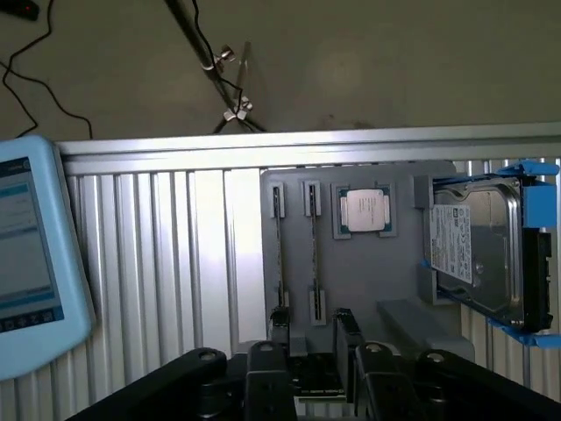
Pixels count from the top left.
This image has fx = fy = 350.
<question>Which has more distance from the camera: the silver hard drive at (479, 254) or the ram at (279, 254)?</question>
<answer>the ram</answer>
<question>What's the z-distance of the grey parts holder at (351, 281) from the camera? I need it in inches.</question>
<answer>14.2 inches</answer>
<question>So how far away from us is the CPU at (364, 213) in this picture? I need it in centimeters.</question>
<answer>34.8 centimeters</answer>
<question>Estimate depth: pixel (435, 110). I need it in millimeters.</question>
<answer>1217 millimeters</answer>
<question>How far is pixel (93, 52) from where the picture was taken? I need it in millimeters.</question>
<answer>1219 millimeters</answer>
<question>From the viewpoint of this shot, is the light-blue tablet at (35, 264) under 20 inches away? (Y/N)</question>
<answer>Y</answer>
